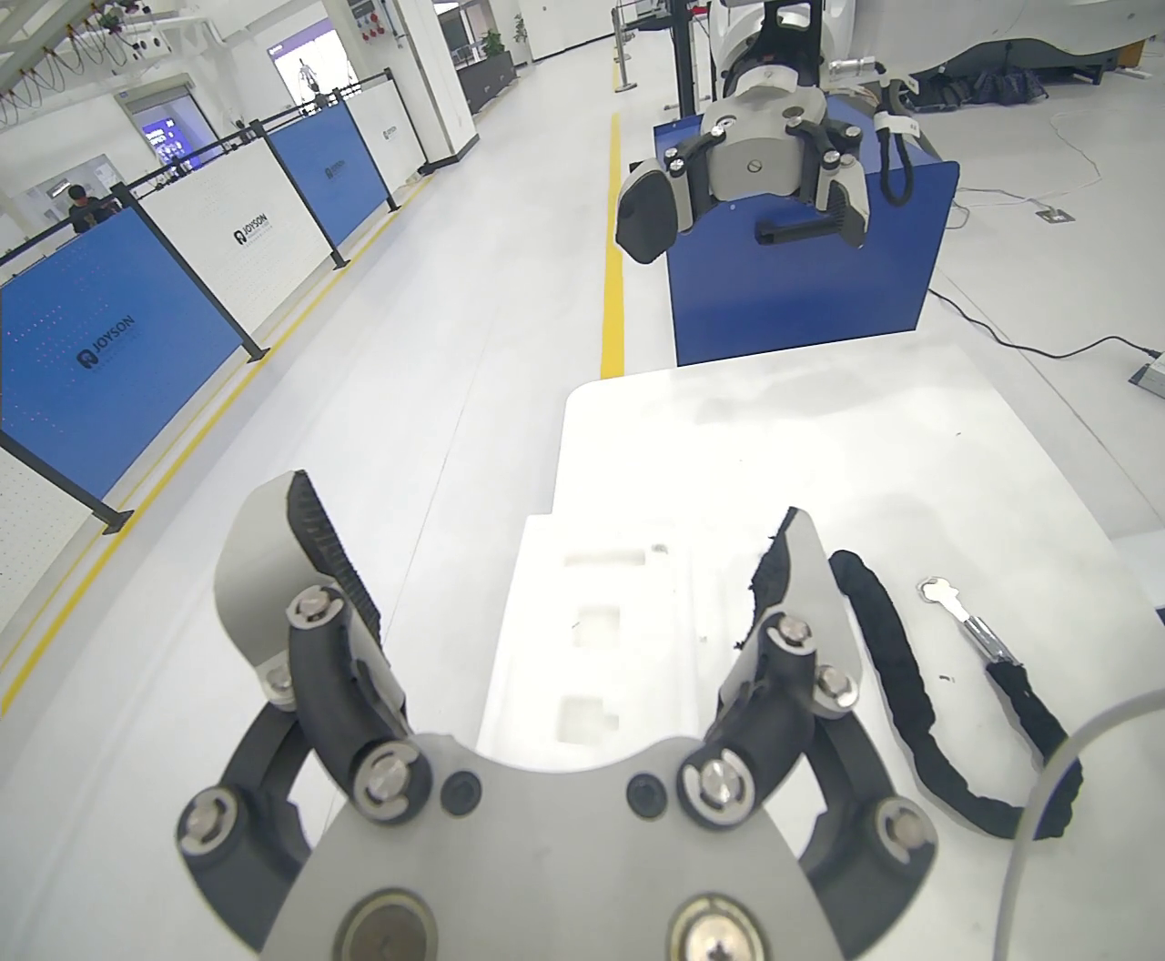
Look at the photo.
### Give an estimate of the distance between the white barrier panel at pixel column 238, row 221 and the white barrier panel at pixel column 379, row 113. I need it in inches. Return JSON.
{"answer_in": 106.0}

